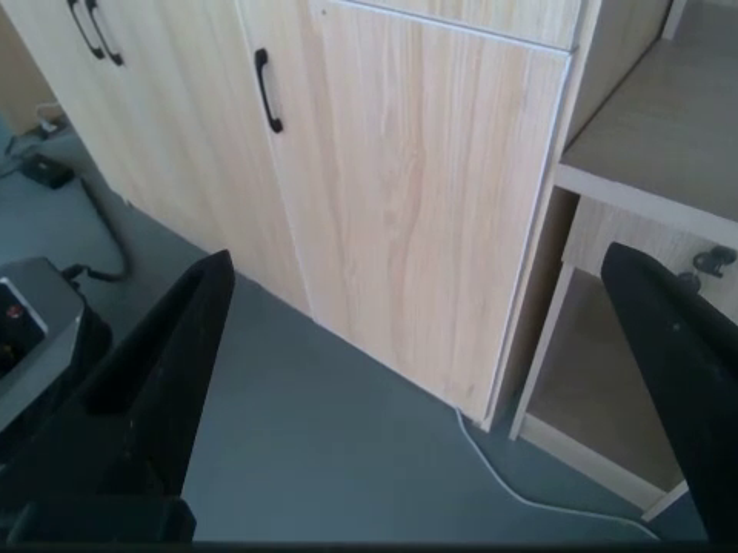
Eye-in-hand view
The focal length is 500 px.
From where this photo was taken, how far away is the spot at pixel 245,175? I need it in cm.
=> It's roughly 89.5 centimetres from the lens.
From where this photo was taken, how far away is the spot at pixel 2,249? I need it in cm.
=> It's roughly 137.0 centimetres from the lens.
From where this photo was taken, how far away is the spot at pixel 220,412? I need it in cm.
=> It's roughly 105.8 centimetres from the lens.
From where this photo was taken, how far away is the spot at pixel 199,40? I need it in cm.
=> It's roughly 73.5 centimetres from the lens.
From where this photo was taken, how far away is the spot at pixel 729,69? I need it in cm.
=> It's roughly 60.5 centimetres from the lens.
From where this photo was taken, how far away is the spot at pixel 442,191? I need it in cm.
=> It's roughly 63.6 centimetres from the lens.
